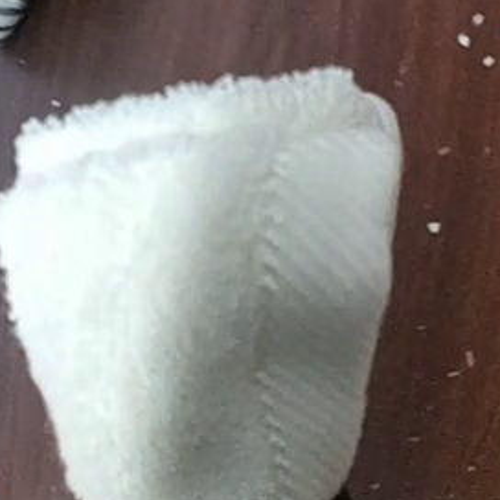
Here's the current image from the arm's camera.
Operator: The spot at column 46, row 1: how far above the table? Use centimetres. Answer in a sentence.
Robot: Its height is 0.0 cm.
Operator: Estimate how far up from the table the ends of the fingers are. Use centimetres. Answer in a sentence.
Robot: The drop is 9.4 cm.
